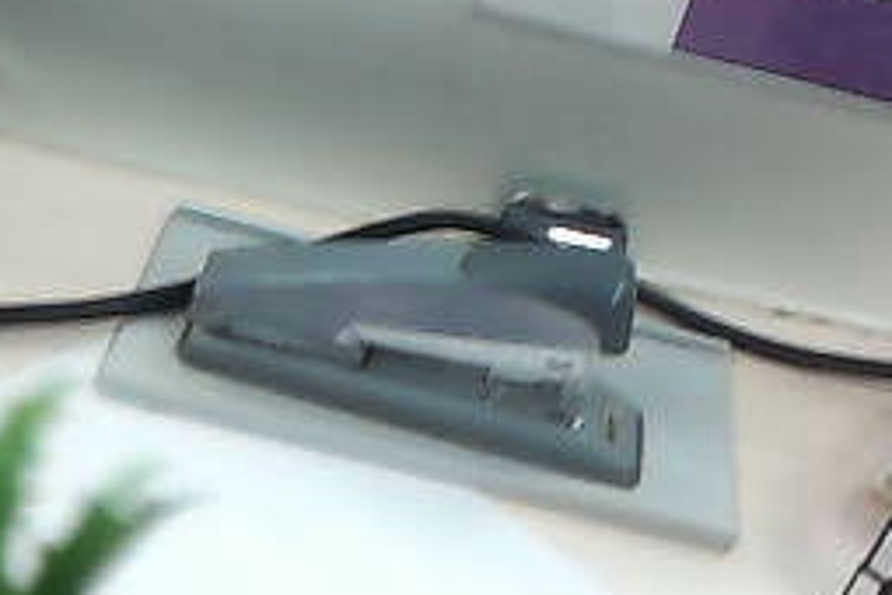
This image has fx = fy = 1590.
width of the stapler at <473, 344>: 5.1 centimetres
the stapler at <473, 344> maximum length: 11.1 centimetres
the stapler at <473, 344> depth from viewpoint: 43.4 centimetres
